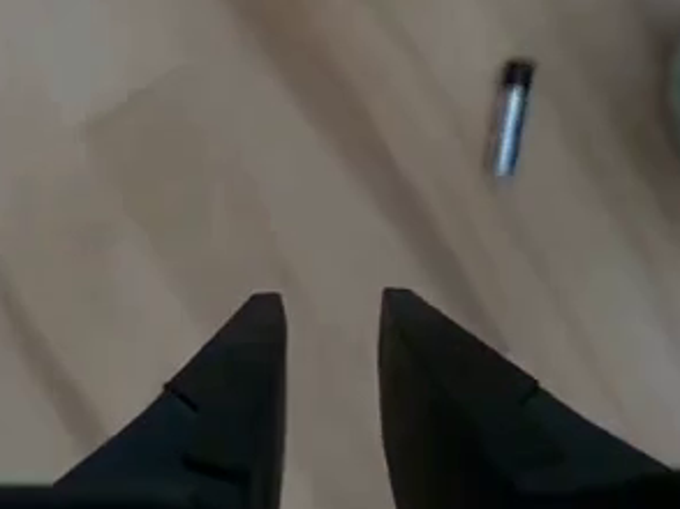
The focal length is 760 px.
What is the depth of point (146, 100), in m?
0.257
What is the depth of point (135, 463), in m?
0.060
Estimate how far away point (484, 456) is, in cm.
6.2
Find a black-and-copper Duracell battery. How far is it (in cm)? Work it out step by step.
Pixel: (519, 70)
Opposite edges: (499, 177), (520, 61)
Apparent size = √((520 − 499)² + (177 − 61)²) = 118 px
Actual size ≈ 4.4 cm
Depth = focal length × actual size ÷ apparent size = 760 × 4.4 ÷ 118 = 28.3 cm
